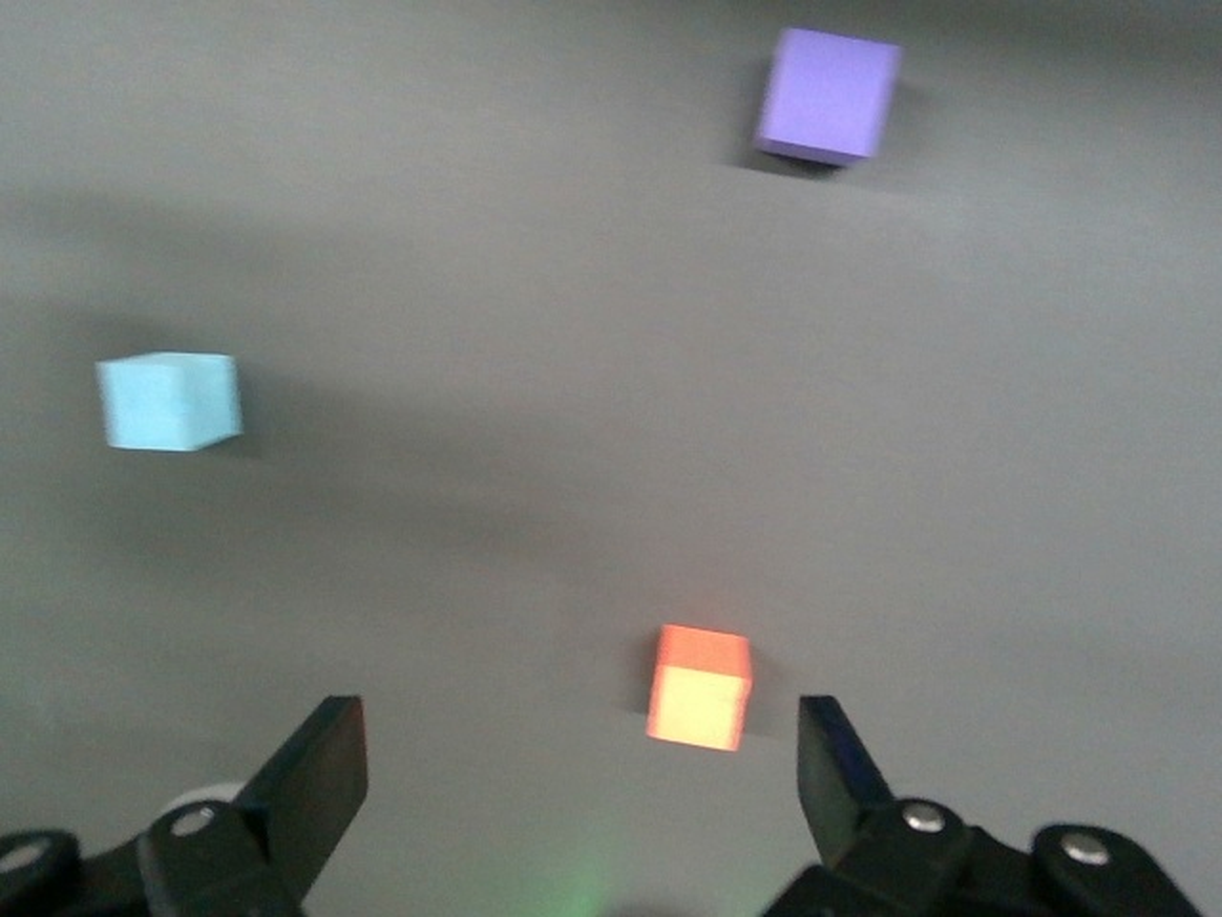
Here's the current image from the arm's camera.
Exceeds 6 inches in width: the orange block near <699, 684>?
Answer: no
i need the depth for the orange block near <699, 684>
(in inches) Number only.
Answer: 20.9
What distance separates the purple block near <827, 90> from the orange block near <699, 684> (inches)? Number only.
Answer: 15.5
